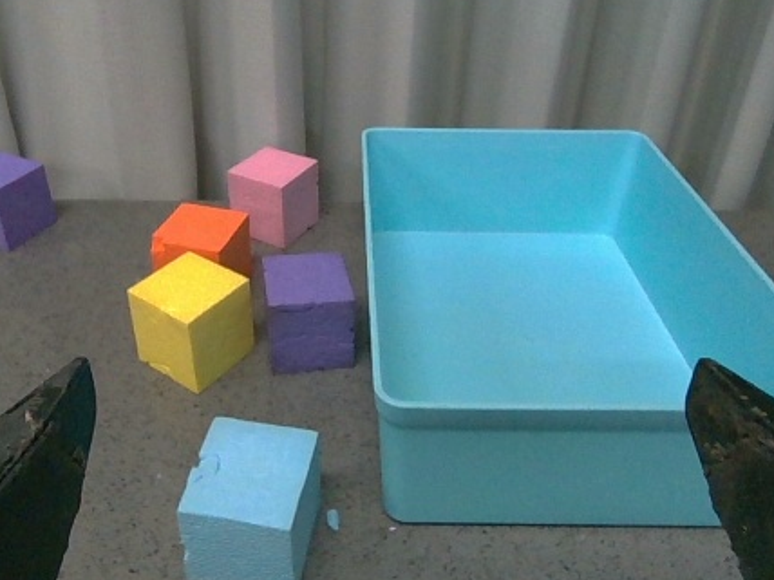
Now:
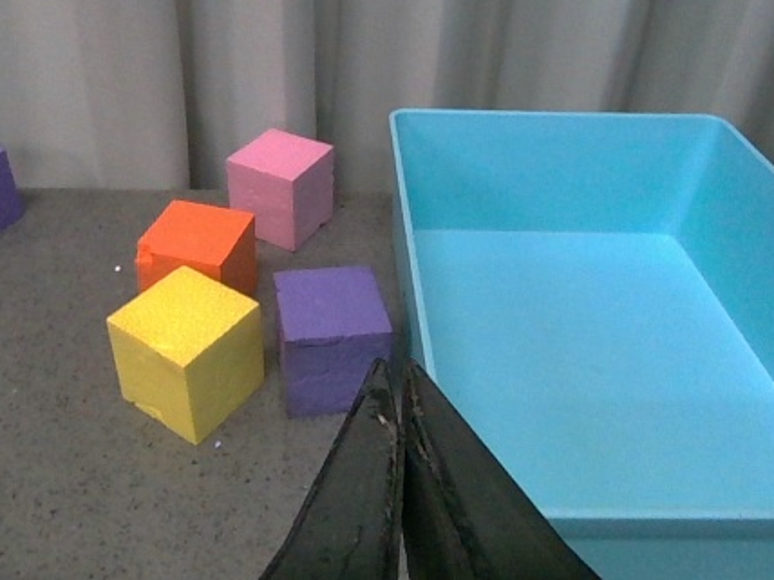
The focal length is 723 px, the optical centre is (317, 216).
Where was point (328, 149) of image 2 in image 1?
[313, 162]
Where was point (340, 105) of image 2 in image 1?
[327, 127]
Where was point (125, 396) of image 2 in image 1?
[141, 358]
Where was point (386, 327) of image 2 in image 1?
[349, 297]
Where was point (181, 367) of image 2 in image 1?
[185, 325]
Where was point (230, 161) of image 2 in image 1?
[231, 173]
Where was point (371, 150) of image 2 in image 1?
[354, 166]
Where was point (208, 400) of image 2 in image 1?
[208, 355]
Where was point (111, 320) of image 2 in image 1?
[130, 291]
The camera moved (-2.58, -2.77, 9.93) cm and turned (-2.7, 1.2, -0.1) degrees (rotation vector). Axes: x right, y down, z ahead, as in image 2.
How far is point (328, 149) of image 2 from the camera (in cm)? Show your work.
Match in image 1: (313, 162)
Lens distortion: small
With the camera's turn undone = (313, 162) rotated by (2.7, -1.2, 0.1) degrees = (298, 128)
Disparity in x = 298 - 328 = -30 px
Pixels from centre = 298 - 317 = -19 px
Depth = (focal length × move right - pixels from centre × move ahead) / disparity = (723 × (-2.58) - (-19) × 9.93) / (-30) = (-1865.34 - (-188.67)) / (-30) = -1676.67 / (-30) = 55.9 cm
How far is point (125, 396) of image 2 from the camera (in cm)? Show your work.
Match in image 1: (141, 358)
Lens distortion: small
With the camera's turn undone = (141, 358) rotated by (2.7, -1.2, 0.1) degrees = (126, 323)
Disparity in y = 323 - 396 = -73 px
Pixels from centre = 323 - 216 = 107 px
Depth = (focal length × move down - pixels from centre × move ahead) / disparity = (723 × (-2.77) - 107 × 9.93) / (-73) = (-2002.71 - 1062.51) / (-73) = -3065.22 / (-73) = 42.0 cm
